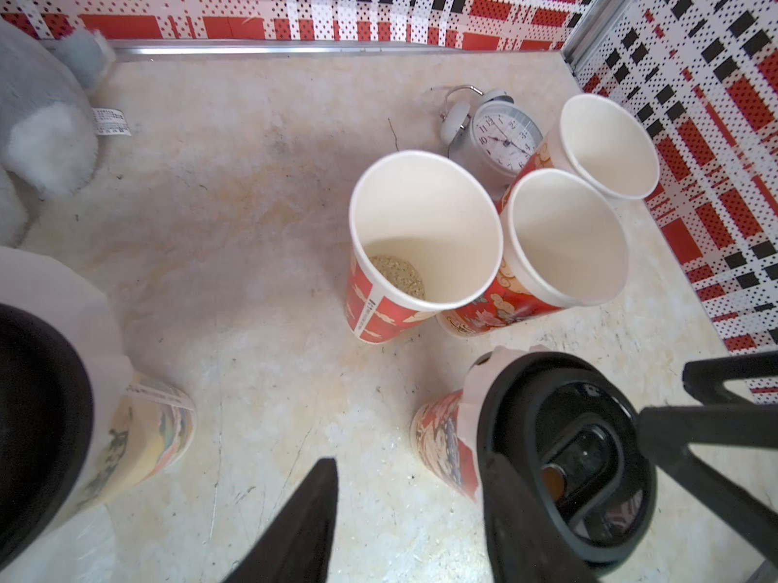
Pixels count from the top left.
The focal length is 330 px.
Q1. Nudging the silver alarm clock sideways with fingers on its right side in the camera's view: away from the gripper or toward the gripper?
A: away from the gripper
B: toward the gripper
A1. B

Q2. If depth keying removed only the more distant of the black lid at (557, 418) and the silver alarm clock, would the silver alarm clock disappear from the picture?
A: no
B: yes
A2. B

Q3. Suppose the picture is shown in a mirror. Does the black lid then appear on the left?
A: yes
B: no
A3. A

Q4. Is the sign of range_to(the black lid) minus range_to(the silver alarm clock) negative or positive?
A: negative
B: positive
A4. A

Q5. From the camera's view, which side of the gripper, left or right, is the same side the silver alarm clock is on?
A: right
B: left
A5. A

